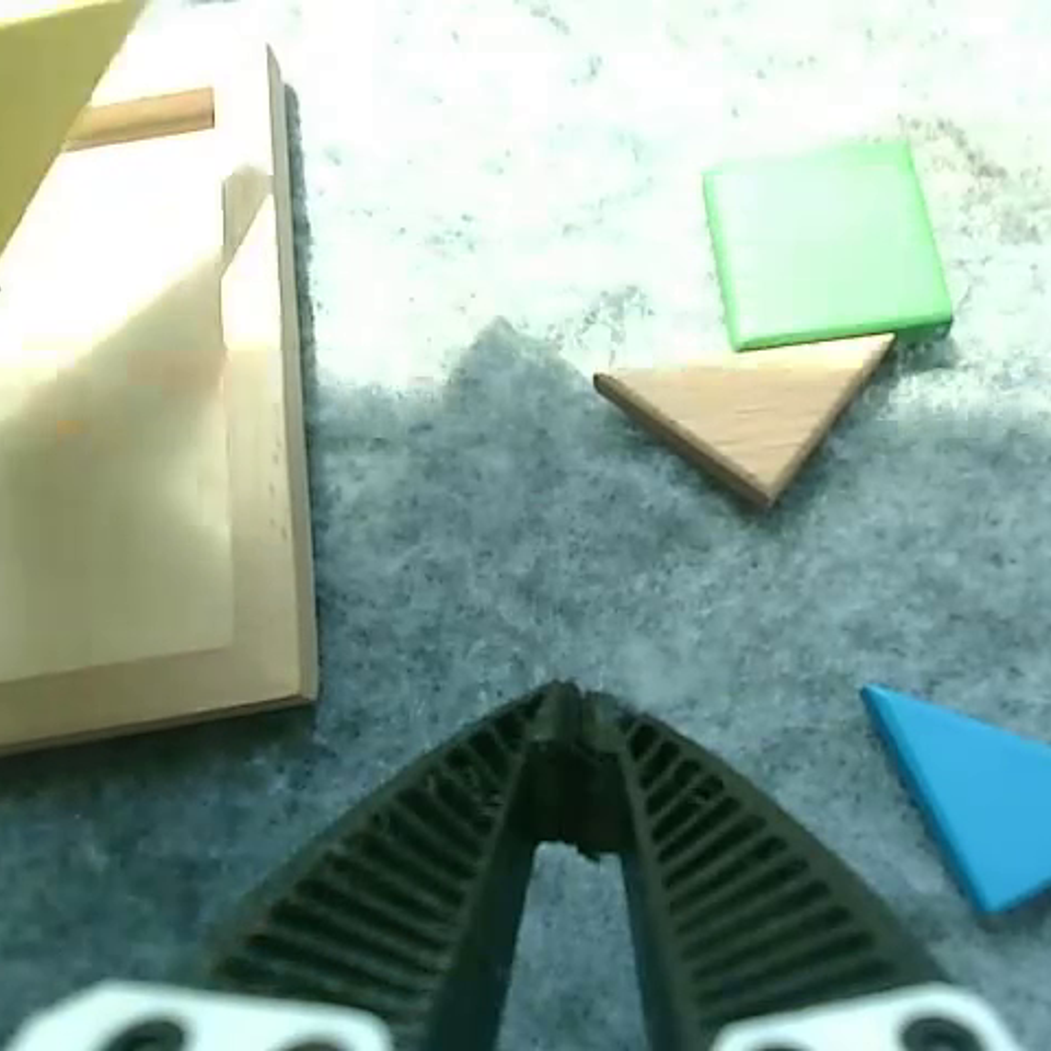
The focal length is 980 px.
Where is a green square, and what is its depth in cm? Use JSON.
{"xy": [826, 244], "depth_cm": 16.2}
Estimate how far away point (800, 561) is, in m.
0.16
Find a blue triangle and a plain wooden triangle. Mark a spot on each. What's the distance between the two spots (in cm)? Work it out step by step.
Blue triangle: at (1023, 800), depth ≈ 13.8 cm
Plain wooden triangle: at (760, 419), depth ≈ 15.4 cm
Gap across the image ≈ 6.5 cm
Depth gap = 15.4 - 13.8 = 1.6 cm
Straight-line distance = √(gap across the image² + depth gap²) = √(6.5² + 1.6²) = 6.7 cm
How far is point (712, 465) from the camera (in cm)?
15.5
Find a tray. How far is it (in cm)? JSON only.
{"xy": [279, 439], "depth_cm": 15.7}
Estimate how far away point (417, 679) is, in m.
0.15
